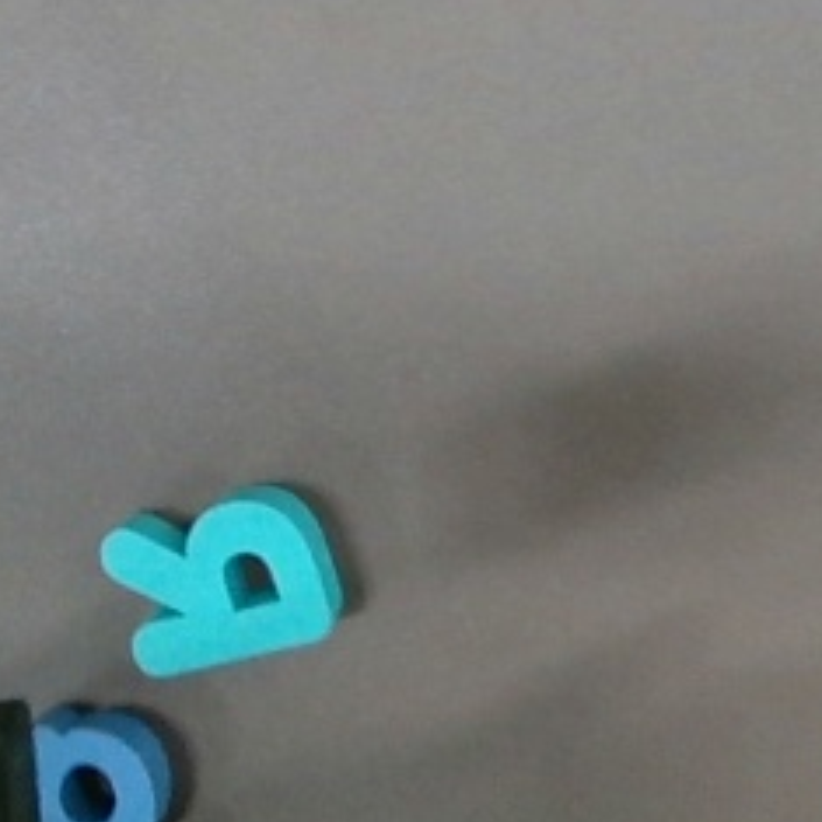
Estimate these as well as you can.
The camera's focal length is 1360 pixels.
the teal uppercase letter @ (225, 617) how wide 3.0 cm
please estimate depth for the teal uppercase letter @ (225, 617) 21.4 cm
